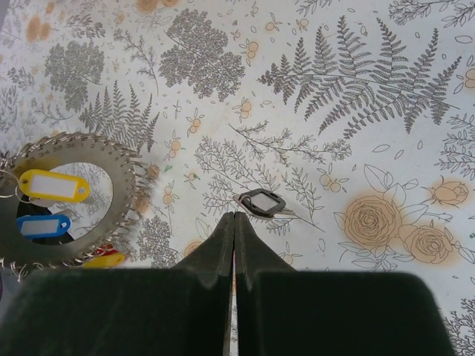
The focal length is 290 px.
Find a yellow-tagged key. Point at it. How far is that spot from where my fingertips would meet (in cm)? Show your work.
Where the fingertips would meet: at (235, 218), depth ≈ 14.9 cm
Yellow-tagged key: at (43, 185), depth ≈ 22.3 cm
Forward = object depth - fingertip depth = 22.3 - 14.9 = 7.4 cm
Right of the fingertips ≈ -14.9 cm
Down from the fingertips ≈ -1.6 cm
Total distance = √(forward² + right² + down²) = √(7.4² + (-14.9)² + (-1.6)²) = 16.7 cm
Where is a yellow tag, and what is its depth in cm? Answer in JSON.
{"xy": [109, 261], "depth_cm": 32.9}
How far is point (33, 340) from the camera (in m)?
0.029
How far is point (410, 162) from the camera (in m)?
0.216
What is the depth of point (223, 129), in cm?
29.8
